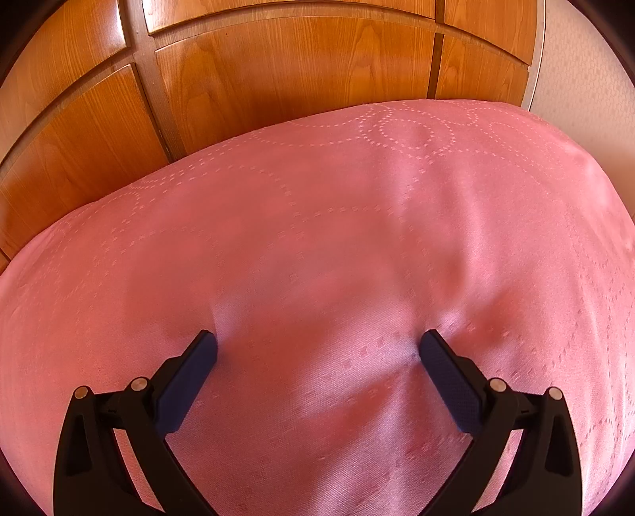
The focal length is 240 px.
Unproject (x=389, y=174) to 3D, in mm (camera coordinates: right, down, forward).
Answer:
(51, -62, 159)

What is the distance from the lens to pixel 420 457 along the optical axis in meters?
0.073

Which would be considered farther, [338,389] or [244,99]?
[244,99]

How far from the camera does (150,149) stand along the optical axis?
0.673 feet

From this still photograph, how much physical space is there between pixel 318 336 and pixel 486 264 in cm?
10.3

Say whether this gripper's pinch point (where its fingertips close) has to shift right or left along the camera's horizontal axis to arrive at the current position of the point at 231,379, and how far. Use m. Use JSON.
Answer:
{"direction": "left", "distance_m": 0.040}

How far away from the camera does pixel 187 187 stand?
0.169 metres

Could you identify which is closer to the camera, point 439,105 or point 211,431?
point 211,431

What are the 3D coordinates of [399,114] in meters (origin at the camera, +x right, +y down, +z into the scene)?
(0.087, -0.157, 0.214)

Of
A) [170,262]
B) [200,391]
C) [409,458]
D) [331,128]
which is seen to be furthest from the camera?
[331,128]

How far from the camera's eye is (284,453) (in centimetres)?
7.9

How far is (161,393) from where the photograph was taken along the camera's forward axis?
2.35 inches

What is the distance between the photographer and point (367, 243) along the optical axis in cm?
13.0

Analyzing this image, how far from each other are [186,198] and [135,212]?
0.056 metres

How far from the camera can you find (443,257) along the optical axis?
12.1 cm

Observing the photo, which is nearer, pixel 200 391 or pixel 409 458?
pixel 409 458

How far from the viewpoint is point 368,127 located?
0.661ft

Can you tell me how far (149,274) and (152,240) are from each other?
0.094ft

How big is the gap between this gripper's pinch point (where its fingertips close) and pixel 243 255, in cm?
5.9

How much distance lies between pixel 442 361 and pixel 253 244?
4.42 inches

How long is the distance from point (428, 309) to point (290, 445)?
88 millimetres

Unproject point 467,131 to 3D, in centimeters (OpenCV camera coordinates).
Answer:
(16.0, -14.0, 19.6)

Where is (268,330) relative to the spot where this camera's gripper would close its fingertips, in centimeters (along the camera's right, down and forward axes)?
(-2.4, -0.5, -2.0)

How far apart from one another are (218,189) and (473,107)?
0.337 metres

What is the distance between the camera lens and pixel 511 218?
0.440ft

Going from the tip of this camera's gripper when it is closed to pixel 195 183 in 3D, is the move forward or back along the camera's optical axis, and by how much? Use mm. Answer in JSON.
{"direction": "forward", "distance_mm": 41}

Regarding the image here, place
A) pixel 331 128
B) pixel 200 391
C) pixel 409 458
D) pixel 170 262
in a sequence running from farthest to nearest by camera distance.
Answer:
pixel 331 128, pixel 170 262, pixel 200 391, pixel 409 458
